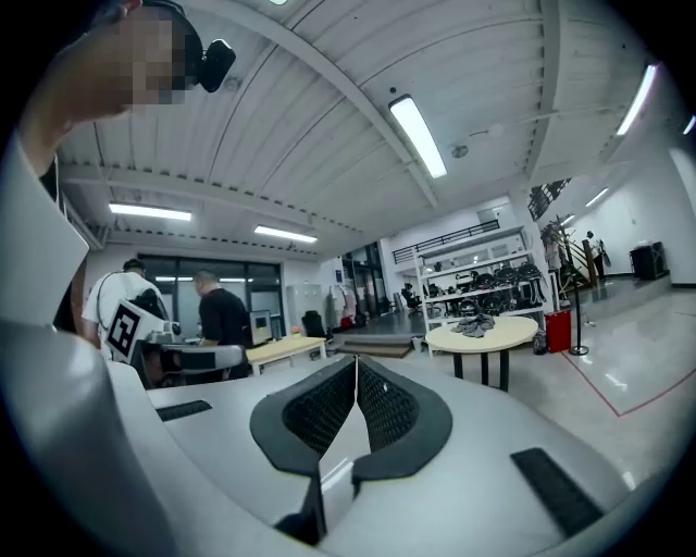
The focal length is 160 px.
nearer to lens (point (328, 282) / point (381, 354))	Point (381, 354)
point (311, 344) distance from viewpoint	195 cm
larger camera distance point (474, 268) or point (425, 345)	Point (425, 345)
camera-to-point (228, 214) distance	235 cm
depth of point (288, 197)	227 cm
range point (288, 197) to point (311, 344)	215 cm
